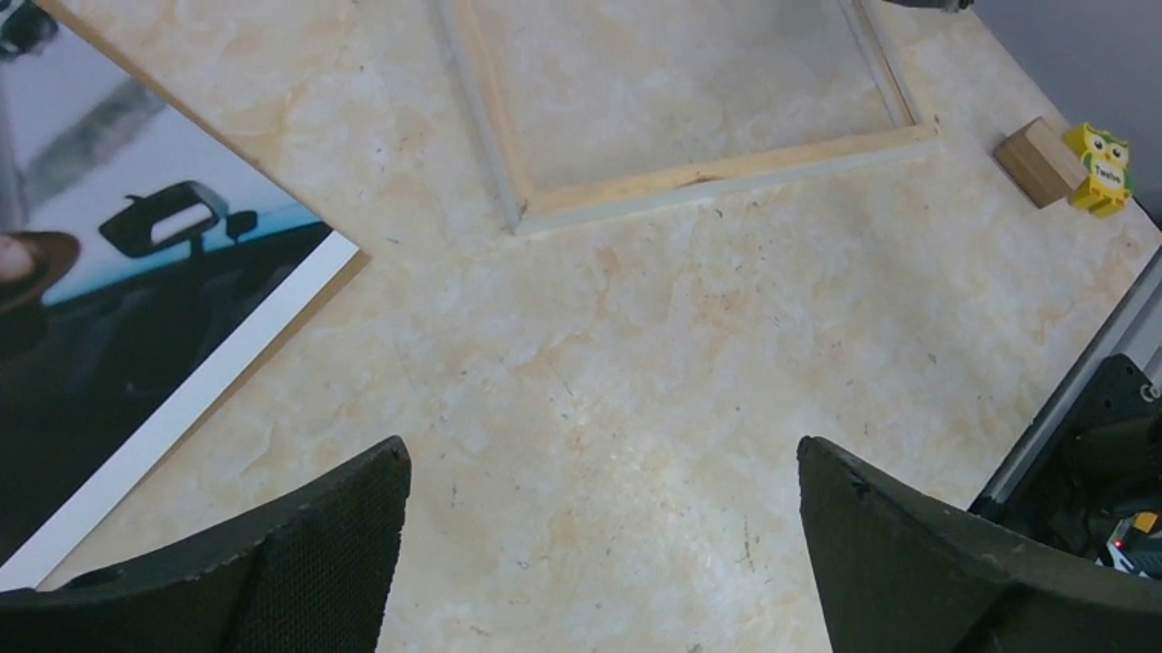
1. the depth at the small wooden block at 1042,168? Reply in plain English.
From where the picture was taken, the small wooden block at 1042,168 is about 0.509m away.
2. Estimate the physical length of the small wooden block at 1042,168 from the picture. Reply in plain English.
The estimated length of the small wooden block at 1042,168 is 0.062m.
